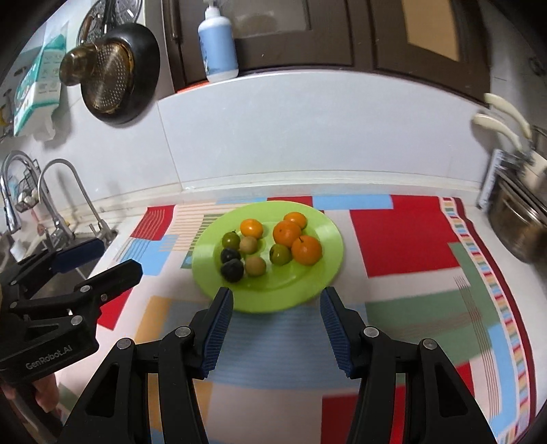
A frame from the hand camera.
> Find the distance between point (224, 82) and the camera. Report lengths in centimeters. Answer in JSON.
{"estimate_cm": 27}
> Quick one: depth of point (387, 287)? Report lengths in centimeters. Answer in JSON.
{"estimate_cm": 24}
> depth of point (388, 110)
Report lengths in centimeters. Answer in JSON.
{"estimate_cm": 28}
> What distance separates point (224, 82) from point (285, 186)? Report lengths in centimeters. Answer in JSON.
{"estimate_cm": 22}
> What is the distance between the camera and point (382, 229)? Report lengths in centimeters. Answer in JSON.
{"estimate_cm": 32}
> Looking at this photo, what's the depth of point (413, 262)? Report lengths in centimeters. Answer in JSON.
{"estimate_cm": 26}
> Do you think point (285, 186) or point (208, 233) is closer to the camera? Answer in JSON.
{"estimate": "point (208, 233)"}
